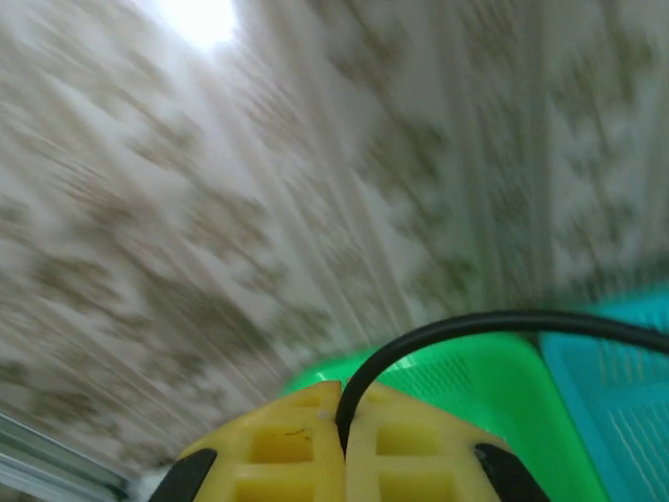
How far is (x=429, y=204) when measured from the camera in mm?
317

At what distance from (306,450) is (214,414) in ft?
1.52

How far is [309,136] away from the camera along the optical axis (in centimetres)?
27.2

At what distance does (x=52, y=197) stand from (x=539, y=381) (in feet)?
1.31

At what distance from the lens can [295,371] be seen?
1.449 feet

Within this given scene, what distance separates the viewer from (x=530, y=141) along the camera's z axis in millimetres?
290

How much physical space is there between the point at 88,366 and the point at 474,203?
0.40m

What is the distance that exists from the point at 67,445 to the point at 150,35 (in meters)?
0.50

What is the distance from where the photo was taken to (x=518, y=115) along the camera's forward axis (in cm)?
27.7

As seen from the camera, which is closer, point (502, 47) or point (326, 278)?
point (502, 47)

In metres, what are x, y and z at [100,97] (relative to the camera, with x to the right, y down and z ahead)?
(-0.143, -0.093, 0.243)

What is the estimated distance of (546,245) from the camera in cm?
35.7

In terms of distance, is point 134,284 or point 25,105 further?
point 134,284

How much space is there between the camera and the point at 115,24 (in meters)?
0.22

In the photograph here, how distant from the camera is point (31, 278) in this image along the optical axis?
0.33m

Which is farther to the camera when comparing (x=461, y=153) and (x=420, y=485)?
(x=461, y=153)

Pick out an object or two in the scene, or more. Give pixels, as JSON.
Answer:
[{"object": "black cable", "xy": [460, 327]}]

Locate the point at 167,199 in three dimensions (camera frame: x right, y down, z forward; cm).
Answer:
(-12.2, -3.8, 29.1)
